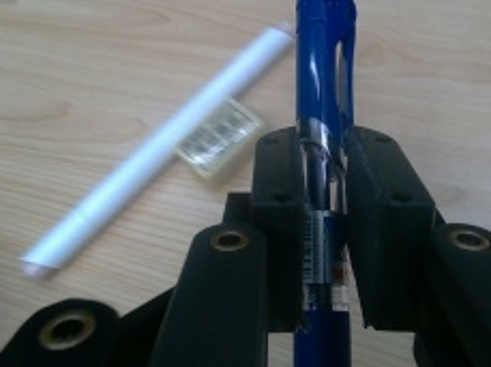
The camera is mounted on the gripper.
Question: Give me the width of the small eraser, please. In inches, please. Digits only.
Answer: 0.8

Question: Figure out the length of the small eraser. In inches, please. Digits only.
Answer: 1.3

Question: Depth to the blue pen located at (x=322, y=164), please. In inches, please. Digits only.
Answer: 4.0

